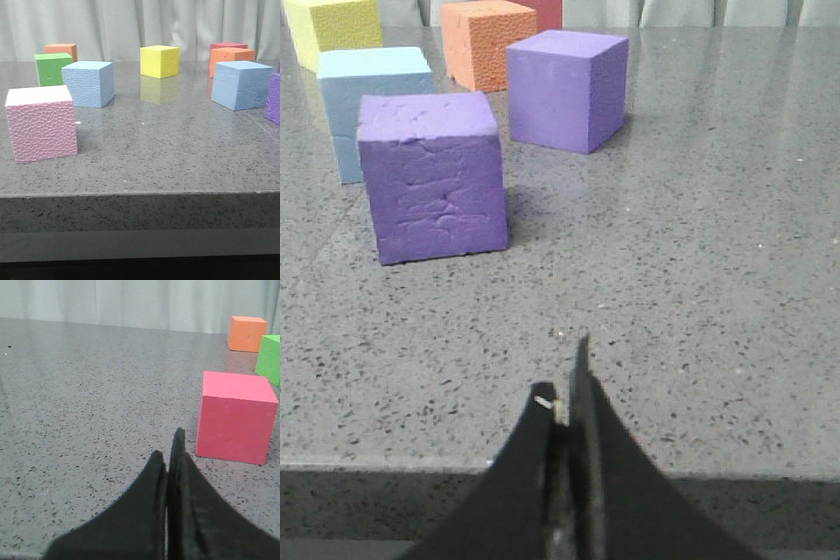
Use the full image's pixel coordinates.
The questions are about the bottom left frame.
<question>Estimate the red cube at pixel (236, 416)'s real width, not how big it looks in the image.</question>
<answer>6.0 cm</answer>
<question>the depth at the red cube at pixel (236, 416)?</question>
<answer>23.4 cm</answer>
